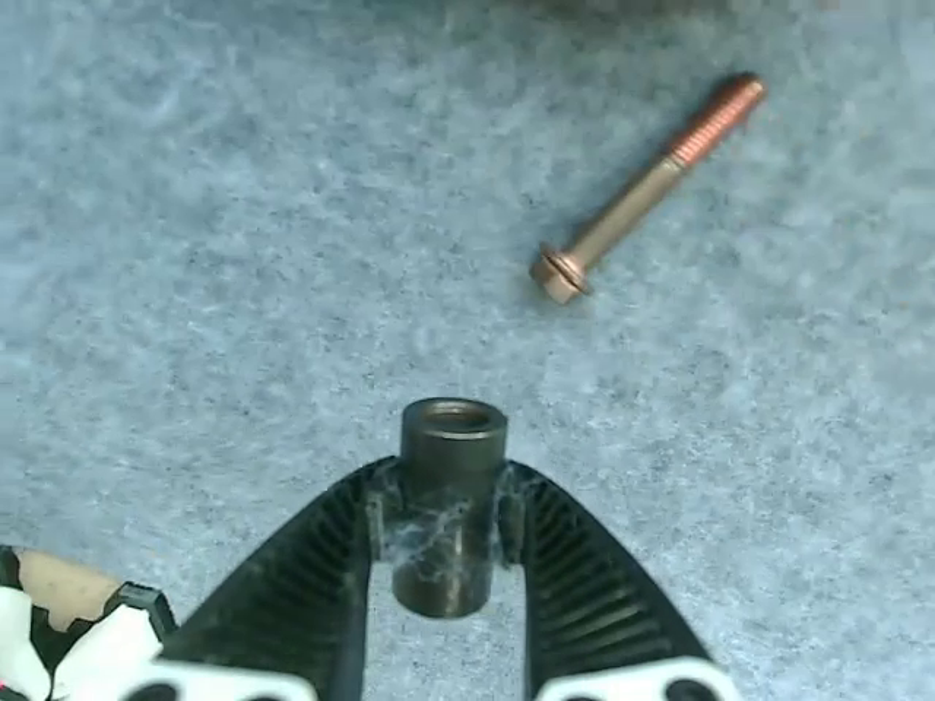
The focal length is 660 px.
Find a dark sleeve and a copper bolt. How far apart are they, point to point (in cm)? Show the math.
Dark sleeve: at (455, 435), depth ~ 10.5 cm
Copper bolt: at (645, 189), depth ~ 17.4 cm
Gap across the image ~ 7.3 cm
Depth gap = 17.4 - 10.5 = 6.9 cm
Total distance = sqrt(gap across the image**2 + depth gap**2) = sqrt(7.3**2 + 6.9**2) = 10.0 cm
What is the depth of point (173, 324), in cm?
20.1
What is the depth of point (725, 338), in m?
0.197
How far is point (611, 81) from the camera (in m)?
0.172
